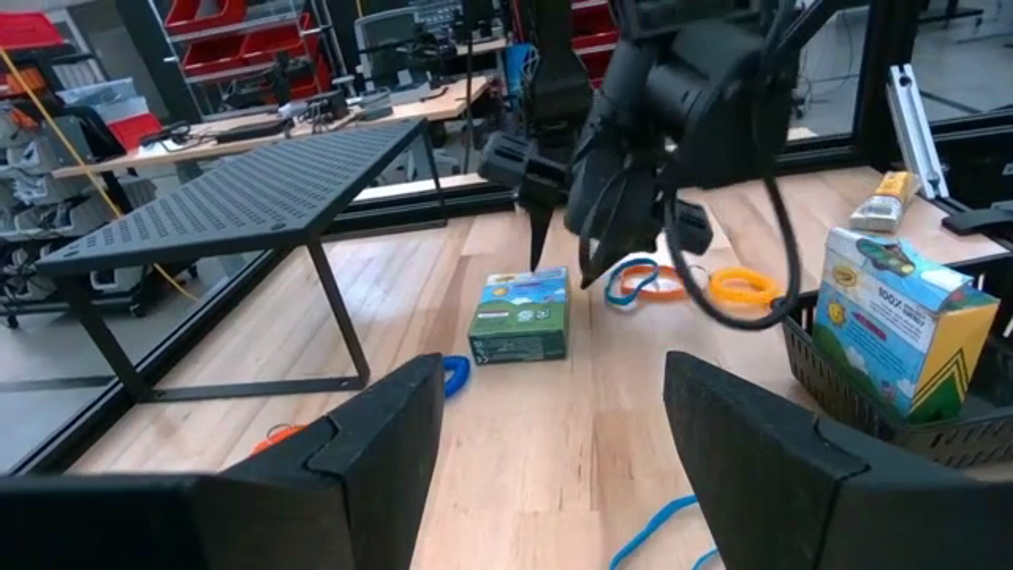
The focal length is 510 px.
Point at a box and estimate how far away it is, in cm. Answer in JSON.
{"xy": [518, 330], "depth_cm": 37.9}
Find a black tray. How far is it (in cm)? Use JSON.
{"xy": [969, 440], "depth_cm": 23.8}
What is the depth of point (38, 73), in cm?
210.4
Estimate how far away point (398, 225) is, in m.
0.69
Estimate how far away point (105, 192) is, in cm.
222.4
